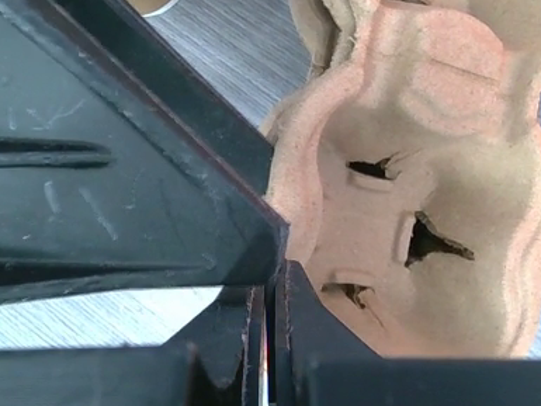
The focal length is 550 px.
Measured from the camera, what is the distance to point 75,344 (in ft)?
1.153

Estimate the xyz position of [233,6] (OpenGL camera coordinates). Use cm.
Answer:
(-2.0, 11.0, -30.9)

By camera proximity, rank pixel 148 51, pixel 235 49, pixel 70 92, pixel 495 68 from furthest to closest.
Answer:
pixel 235 49 > pixel 495 68 > pixel 148 51 > pixel 70 92

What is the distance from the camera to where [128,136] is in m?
0.090

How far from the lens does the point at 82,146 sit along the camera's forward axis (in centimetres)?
9.0

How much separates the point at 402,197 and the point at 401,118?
3.2 centimetres

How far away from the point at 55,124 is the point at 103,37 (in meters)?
0.062

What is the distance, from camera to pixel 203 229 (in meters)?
0.097

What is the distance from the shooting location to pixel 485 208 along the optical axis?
18.3cm

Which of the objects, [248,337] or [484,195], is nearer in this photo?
[248,337]

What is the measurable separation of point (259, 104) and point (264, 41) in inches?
1.38

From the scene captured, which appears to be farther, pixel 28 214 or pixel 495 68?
pixel 495 68

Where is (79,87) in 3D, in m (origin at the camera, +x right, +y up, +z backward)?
(-0.030, 0.018, -0.086)

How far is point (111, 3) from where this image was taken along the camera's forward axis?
0.459 feet

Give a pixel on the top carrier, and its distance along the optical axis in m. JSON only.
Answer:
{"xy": [450, 82], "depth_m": 0.164}

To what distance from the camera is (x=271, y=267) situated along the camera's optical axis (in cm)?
10.2

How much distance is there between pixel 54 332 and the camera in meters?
0.351

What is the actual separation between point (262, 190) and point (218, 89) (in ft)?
0.566
